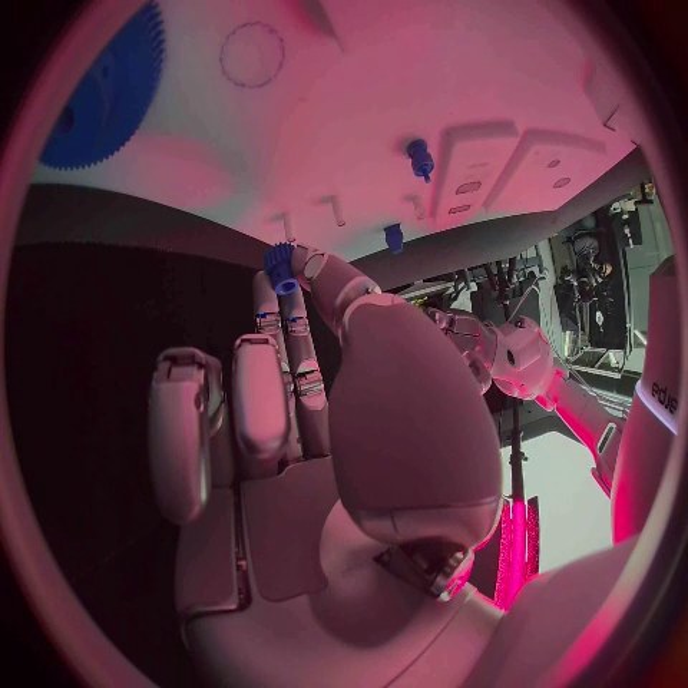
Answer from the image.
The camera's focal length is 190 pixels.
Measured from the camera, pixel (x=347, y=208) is 0.154 meters away.
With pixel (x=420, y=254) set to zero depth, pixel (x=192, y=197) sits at -0.240 meters.
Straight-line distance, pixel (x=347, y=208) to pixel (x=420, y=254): 0.226 meters.
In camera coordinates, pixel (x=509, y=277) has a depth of 0.564 meters.
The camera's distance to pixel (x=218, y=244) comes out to 0.147 meters.
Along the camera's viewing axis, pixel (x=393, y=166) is 0.112 meters out.
